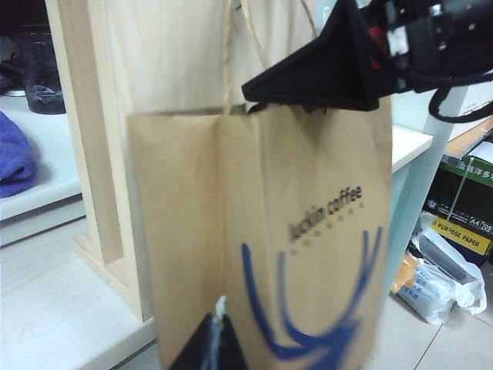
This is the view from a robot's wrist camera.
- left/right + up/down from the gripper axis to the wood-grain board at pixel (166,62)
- 45 mm left; 42 mm up
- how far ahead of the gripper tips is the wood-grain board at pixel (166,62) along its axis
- 157 mm
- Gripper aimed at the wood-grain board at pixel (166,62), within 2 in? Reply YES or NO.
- NO
